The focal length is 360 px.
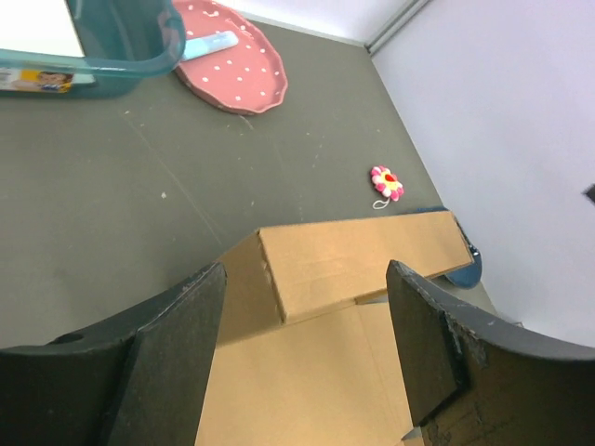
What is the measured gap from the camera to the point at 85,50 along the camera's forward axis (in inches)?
16.04

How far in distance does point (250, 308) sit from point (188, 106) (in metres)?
0.33

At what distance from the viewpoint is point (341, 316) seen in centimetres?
48.9

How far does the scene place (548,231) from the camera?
69.6cm

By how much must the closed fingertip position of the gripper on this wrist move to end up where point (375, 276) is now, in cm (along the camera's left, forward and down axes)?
(-5.6, 13.5, 2.2)

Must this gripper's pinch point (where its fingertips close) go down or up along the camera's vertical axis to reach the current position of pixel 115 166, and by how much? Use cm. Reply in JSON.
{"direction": "up", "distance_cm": 7.9}

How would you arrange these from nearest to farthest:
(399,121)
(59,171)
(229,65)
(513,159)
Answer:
(59,171) < (229,65) < (513,159) < (399,121)

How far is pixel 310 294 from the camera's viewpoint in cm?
23.8

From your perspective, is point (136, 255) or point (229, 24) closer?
point (136, 255)

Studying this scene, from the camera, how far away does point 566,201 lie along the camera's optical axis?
2.186ft

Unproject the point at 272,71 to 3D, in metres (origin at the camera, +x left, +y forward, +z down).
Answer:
(0.047, 0.582, -0.245)

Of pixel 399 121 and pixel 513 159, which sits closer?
pixel 513 159

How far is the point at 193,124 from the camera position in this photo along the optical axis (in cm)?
46.2

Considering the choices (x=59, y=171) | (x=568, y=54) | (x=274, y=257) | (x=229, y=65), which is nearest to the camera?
(x=274, y=257)

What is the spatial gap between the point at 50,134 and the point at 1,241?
116 mm

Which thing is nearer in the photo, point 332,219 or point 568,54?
point 332,219

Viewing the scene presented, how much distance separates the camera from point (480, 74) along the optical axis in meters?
0.73

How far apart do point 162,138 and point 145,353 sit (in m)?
0.39

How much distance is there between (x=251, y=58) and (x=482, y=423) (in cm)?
59.0

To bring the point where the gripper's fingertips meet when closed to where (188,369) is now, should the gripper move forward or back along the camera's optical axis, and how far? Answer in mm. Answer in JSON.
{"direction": "back", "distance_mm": 45}

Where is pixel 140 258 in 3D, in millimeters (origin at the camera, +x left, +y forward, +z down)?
(161, 360, 35)

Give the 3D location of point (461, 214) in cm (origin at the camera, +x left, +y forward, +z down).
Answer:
(-35.7, 81.0, -2.1)

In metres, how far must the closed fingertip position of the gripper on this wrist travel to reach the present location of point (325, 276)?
0.11

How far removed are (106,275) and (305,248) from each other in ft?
0.67

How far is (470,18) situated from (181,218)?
70.9 centimetres

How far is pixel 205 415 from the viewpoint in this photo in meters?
0.34

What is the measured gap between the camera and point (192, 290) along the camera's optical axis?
0.363ft
